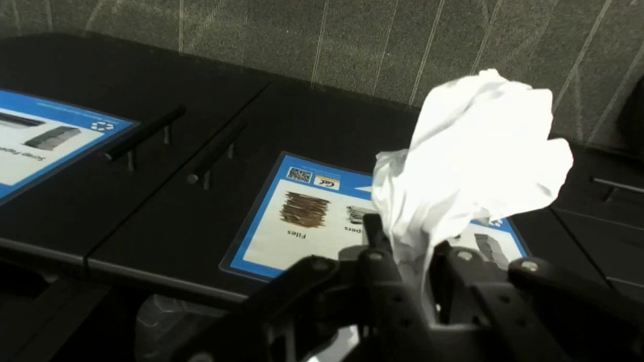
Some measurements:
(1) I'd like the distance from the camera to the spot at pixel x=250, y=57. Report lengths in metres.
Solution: 0.864
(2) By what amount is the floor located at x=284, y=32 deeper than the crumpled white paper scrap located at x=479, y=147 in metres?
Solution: 0.688
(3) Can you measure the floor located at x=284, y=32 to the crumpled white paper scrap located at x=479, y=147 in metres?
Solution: 0.765
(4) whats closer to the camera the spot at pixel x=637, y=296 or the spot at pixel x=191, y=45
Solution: spot at pixel x=637, y=296
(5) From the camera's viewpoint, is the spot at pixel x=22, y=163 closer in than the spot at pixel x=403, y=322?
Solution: No
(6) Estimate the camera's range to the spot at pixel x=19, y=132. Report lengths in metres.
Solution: 0.419
